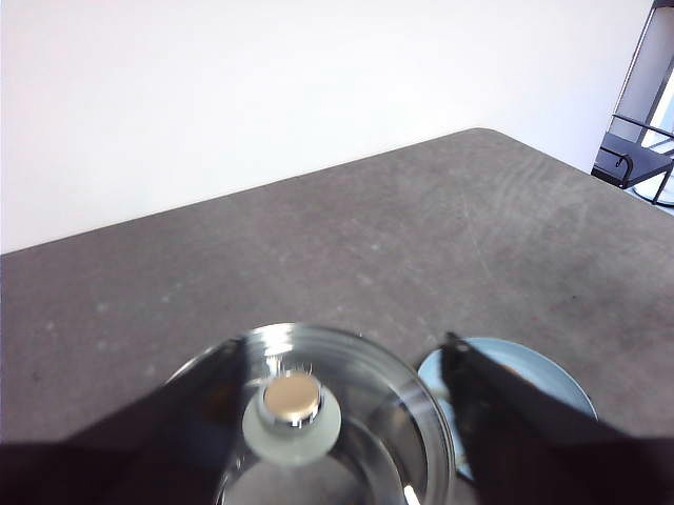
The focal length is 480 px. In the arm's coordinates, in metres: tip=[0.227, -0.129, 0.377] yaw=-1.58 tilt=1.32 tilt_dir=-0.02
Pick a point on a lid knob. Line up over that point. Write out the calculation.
Lid knob: at (292, 405)
Spot straight below the gripper: below the picture
Error right in the picture ≈ -0.029 m
Error up in the picture ≈ 0.109 m
Picture right, in the arm's axes = (cos(yaw), sin(yaw)) = (cos(-1.58), sin(-1.58)) = (-0.009, -1.000)
Picture up, in the arm's axes = (-sin(yaw), cos(yaw)) = (1.000, -0.009)
Move = error right * picture right + error up * picture up = -0.029 * (-0.009, -1.000) + 0.109 * (1.000, -0.009) = (0.109, 0.028) m
Target = tip + move = (0.227, -0.129) + (0.109, 0.028) = (0.336, -0.101) m
Distance to move = sqrt(0.109^2 + 0.028^2) = 0.113 m
Lined up already (within 0.02 m)? 0.113 >= 0.02, so no
